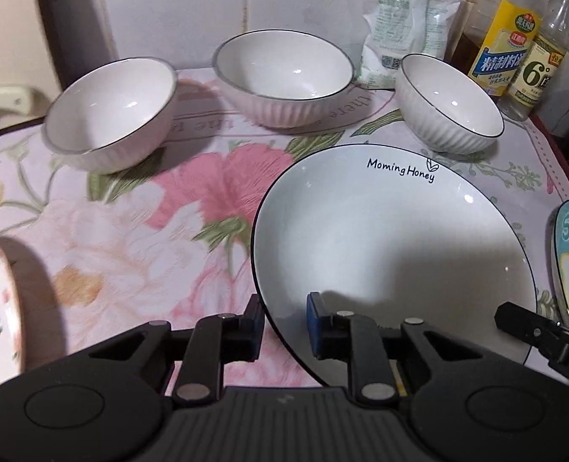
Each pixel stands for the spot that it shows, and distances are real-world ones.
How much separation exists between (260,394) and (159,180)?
216 millimetres

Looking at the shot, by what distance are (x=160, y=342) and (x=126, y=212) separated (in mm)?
169

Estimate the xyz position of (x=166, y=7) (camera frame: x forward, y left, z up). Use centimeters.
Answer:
(24.7, 12.1, 22.9)

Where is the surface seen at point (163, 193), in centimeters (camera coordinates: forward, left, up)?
(23.4, 9.5, 2.9)

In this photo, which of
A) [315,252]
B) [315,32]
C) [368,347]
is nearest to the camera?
[368,347]

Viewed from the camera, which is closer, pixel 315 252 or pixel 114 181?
pixel 315 252

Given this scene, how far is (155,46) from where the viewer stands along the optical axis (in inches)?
11.24

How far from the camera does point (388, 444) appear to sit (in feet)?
0.15

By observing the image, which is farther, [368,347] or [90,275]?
[90,275]

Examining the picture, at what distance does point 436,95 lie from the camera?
0.941 ft

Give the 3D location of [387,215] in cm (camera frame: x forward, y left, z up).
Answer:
(21.4, -7.3, 1.1)

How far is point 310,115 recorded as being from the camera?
0.775 ft

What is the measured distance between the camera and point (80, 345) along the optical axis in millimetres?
173

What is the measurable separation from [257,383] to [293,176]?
0.13 meters

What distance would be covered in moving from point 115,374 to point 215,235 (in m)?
0.16

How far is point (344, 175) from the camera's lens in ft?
0.69

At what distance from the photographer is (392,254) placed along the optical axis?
20.4 cm

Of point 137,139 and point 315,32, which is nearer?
point 137,139

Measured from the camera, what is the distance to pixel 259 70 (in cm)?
27.8

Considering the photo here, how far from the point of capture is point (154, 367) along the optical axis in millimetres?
77

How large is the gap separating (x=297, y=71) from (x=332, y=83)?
0.139ft

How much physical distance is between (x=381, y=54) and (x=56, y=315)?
375 mm

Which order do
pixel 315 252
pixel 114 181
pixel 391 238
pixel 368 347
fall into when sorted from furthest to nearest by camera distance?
pixel 114 181 > pixel 391 238 > pixel 315 252 > pixel 368 347
